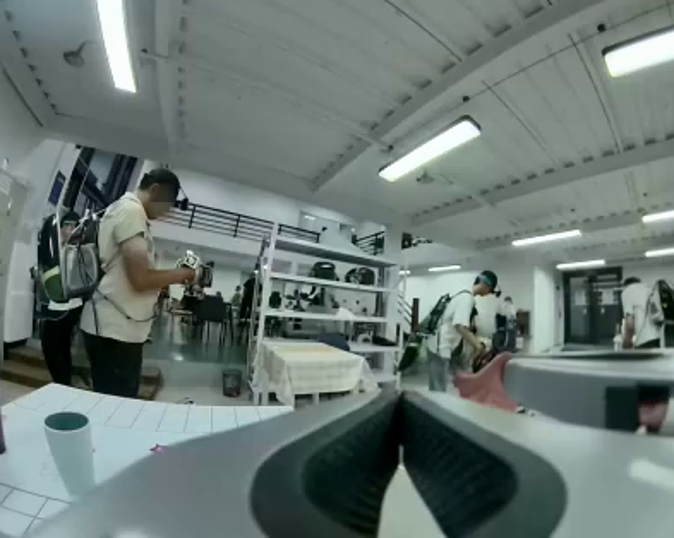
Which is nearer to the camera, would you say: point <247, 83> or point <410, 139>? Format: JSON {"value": "point <247, 83>"}
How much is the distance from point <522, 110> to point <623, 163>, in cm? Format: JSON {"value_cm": 146}
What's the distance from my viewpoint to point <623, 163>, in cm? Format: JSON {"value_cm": 160}
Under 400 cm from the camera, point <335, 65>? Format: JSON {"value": true}
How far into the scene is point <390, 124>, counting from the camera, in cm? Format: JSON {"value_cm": 218}
